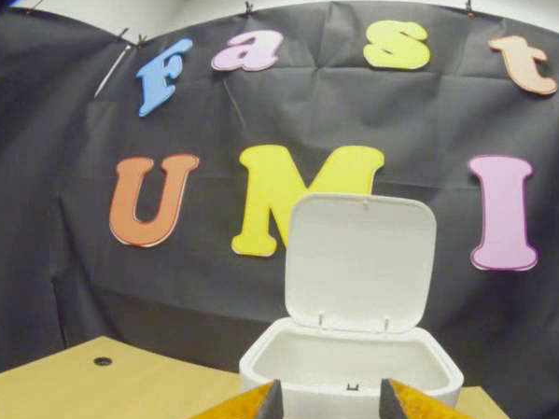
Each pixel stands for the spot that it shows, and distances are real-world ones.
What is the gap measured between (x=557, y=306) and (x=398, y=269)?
1.787 ft

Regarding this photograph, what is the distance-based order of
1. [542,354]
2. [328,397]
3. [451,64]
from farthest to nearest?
[451,64], [542,354], [328,397]

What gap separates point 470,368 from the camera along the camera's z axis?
1.662 feet

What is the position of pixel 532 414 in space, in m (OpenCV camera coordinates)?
(0.650, 0.601, 0.380)

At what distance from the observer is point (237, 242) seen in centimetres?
72.5

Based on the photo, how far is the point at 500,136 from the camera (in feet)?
1.876

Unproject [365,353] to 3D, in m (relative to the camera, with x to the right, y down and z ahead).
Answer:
(0.109, 0.215, 0.341)

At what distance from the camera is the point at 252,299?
68.3 centimetres

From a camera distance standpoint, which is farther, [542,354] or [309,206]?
[542,354]

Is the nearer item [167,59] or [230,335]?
[230,335]

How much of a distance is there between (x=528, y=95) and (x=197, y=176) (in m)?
0.947

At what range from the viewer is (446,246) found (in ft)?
1.878

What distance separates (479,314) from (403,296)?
1.192ft

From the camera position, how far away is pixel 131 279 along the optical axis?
777 millimetres

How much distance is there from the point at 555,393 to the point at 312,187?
3.017ft

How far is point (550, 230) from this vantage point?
0.485m

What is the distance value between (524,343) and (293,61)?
108.9 centimetres

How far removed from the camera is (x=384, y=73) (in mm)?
725

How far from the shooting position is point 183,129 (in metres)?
0.833

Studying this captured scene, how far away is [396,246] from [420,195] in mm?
336

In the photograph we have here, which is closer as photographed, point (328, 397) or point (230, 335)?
point (328, 397)

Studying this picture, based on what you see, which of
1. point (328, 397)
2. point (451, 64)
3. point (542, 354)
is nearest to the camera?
point (328, 397)

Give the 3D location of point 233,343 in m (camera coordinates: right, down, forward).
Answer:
(-0.128, 0.373, 0.675)
